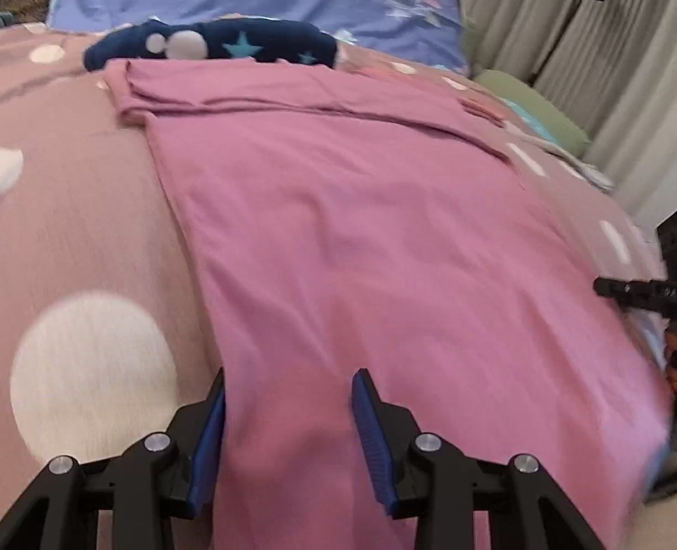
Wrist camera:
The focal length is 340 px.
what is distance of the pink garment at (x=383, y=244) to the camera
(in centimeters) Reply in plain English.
The pink garment at (x=383, y=244) has a depth from the camera of 17.4 centimeters.
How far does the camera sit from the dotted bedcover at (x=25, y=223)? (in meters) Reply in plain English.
The dotted bedcover at (x=25, y=223) has a depth from the camera of 0.117 meters.
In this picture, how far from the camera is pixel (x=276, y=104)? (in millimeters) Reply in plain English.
The z-distance from the camera to pixel (x=276, y=104) is 256 millimeters.
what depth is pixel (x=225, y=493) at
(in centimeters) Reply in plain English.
Along the camera's viewing axis, pixel (x=225, y=493) is 7.9 centimeters out.
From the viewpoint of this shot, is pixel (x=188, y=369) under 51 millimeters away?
no
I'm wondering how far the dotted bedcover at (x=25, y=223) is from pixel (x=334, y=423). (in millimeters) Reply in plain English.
The Euclidean distance from pixel (x=334, y=423) to the dotted bedcover at (x=25, y=223) measures 177 millimeters.
